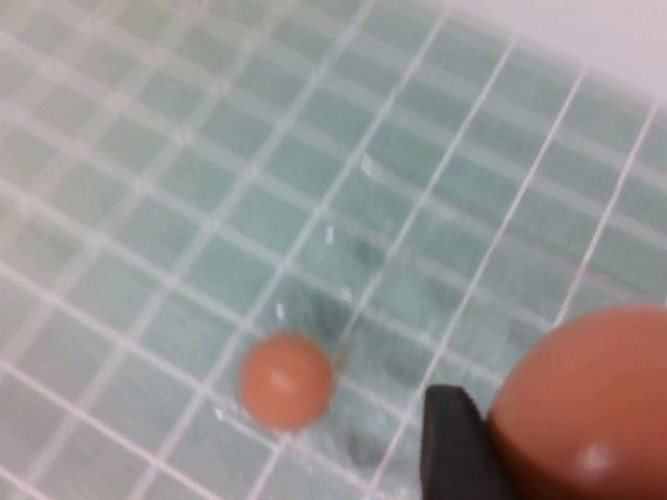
distance from the egg at pixel (589, 407) to the surface at (162, 416) is roughly 10.0in
Comparing the surface at (570, 54) and the egg at pixel (589, 407), the smaller distance from the camera belongs to the egg at pixel (589, 407).
Between the surface at (448, 451) and the surface at (101, 97), the one more in the foreground is the surface at (448, 451).
The estimated depth of the surface at (257, 427) from the camera is 12.3in.
The scene depth at the surface at (158, 445) is 12.2in.
From the lens, the surface at (323, 273) is about 13.6in away.
The scene depth at the surface at (162, 416) is 12.4in.
The surface at (323, 273) and the surface at (158, 445) are 4.8in apart.
